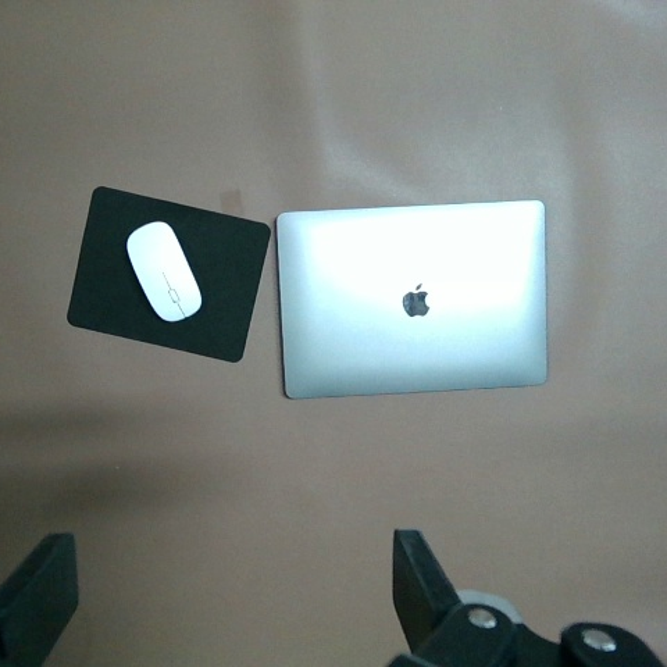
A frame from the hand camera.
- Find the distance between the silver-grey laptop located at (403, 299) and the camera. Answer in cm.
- 61.1 cm
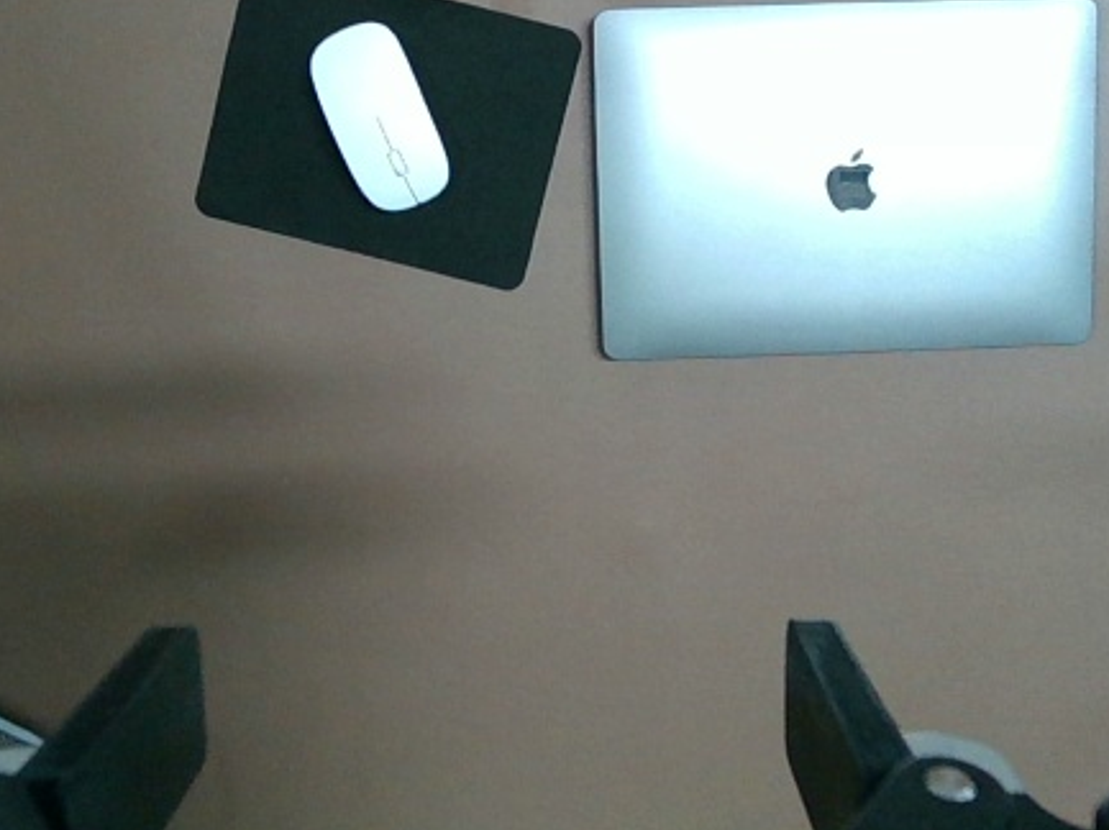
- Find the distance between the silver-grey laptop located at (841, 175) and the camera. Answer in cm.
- 60.0 cm
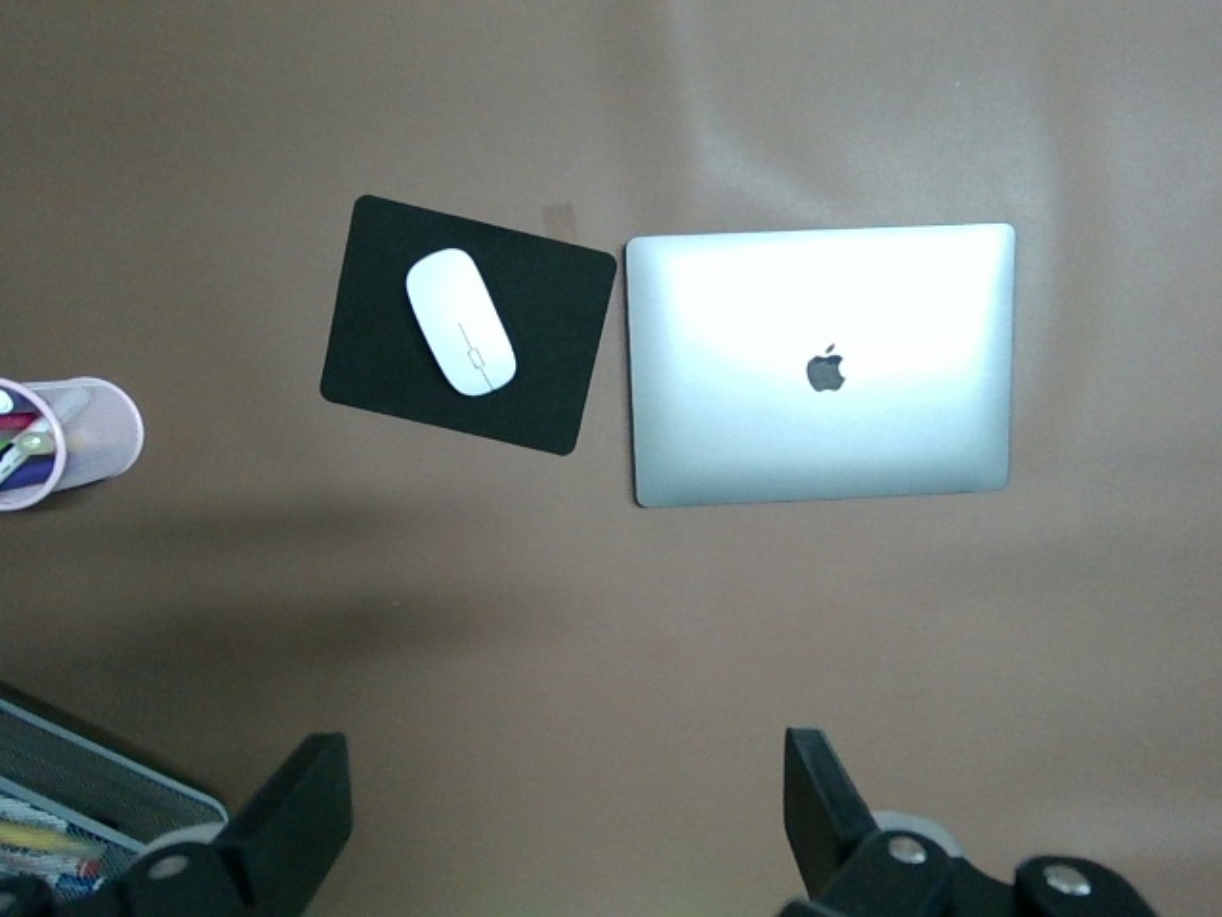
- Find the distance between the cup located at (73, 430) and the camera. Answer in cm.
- 51.9 cm
